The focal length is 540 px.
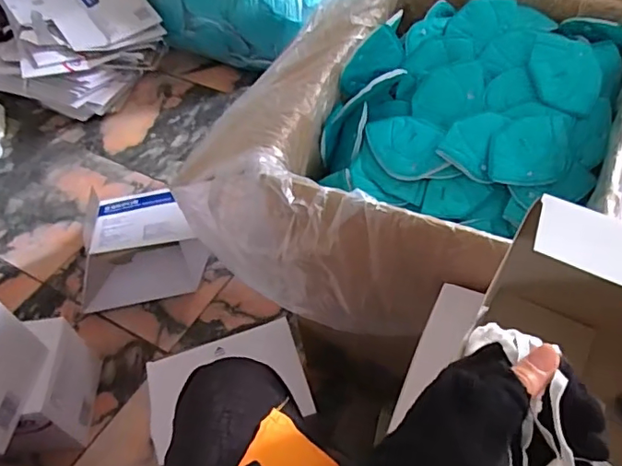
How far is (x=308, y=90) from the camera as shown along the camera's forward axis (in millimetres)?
780

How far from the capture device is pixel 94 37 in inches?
64.60

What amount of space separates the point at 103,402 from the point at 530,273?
2.920ft

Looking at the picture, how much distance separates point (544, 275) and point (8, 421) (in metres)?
0.827

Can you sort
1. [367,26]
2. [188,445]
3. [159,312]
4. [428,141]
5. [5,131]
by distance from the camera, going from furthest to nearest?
[5,131] > [159,312] > [367,26] > [428,141] > [188,445]

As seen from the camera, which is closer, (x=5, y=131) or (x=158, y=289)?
(x=158, y=289)

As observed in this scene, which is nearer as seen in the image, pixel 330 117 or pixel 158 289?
pixel 330 117

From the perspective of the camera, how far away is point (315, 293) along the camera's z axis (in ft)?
2.334

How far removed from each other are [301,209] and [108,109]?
1253 mm

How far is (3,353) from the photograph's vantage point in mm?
842

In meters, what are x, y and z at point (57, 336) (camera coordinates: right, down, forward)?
(-0.456, 0.191, 0.984)

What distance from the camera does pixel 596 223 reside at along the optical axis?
1.460 ft

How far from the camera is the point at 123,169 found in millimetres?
1518

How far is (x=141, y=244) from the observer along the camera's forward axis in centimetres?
115.6

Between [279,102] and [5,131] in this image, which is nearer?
[279,102]

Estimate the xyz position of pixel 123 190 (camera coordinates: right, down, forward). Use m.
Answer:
(-0.498, -0.109, 1.473)

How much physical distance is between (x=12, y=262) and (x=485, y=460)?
1345 millimetres

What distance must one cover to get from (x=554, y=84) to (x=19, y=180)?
1.382 m

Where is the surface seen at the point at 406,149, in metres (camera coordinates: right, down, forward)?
(0.140, -0.118, 0.779)

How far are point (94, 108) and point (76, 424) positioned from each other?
1000 millimetres

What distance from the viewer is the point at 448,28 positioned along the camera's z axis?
0.863 metres

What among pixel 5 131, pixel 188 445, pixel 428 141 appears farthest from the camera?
pixel 5 131

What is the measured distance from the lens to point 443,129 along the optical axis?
0.788 meters
